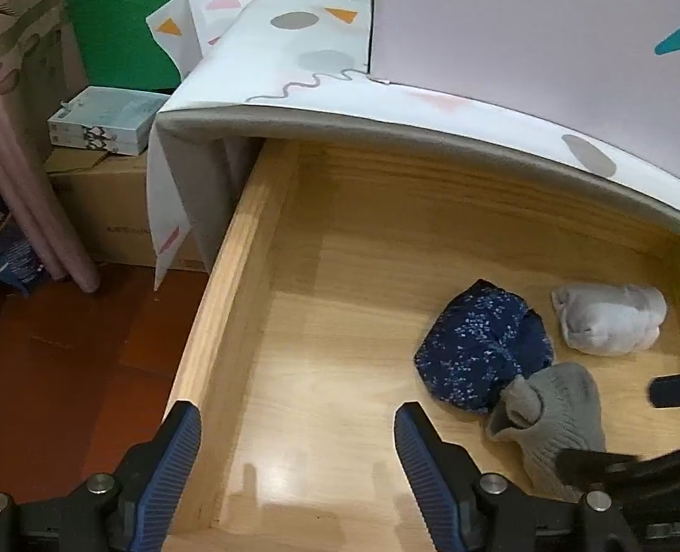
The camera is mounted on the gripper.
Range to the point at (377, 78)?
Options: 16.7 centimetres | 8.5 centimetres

16.7 centimetres

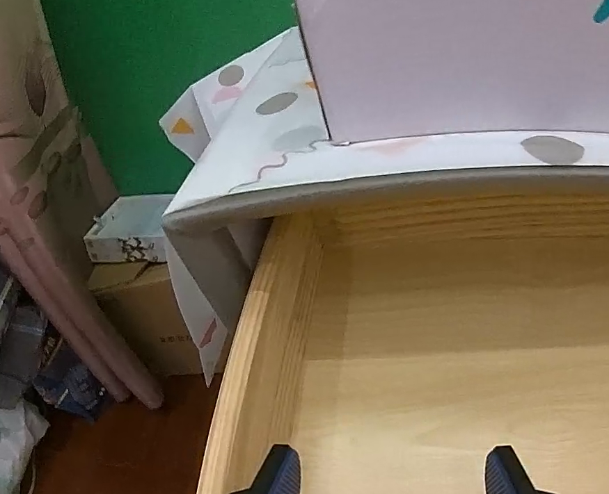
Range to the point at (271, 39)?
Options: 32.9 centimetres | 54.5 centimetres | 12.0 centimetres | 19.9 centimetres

54.5 centimetres

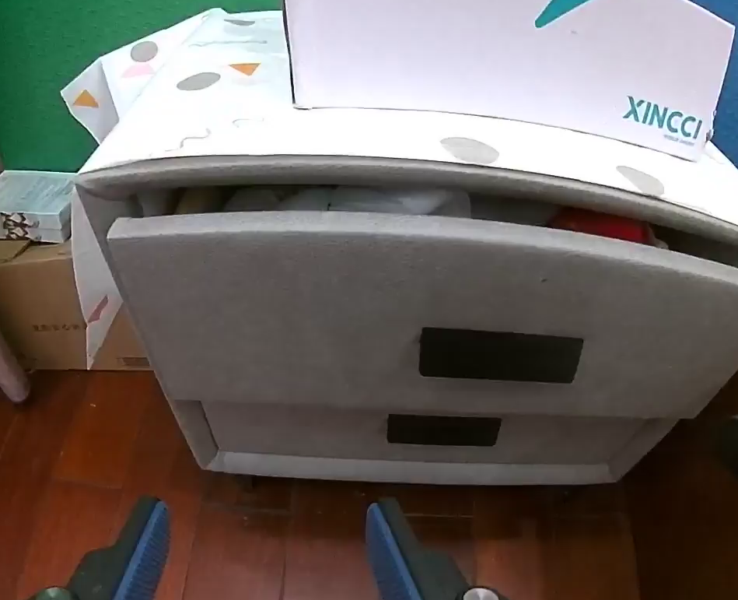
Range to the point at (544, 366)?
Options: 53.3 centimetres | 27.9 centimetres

27.9 centimetres

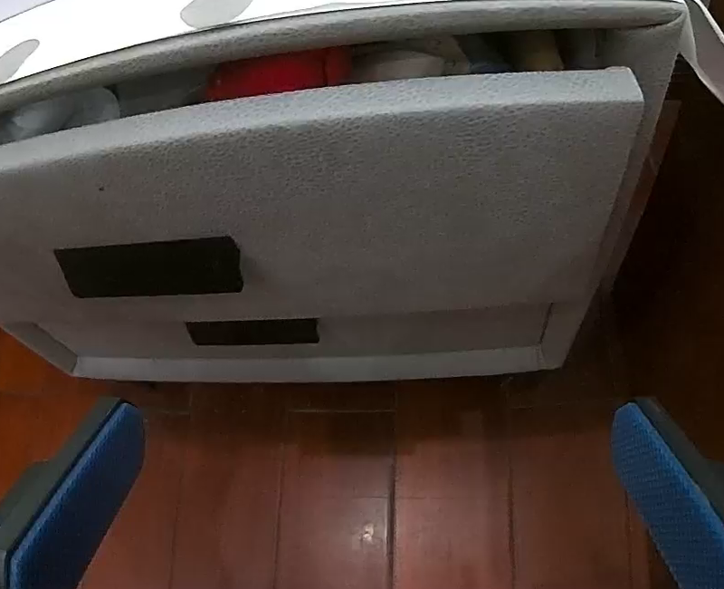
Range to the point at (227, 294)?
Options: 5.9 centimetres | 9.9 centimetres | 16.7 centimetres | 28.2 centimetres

28.2 centimetres

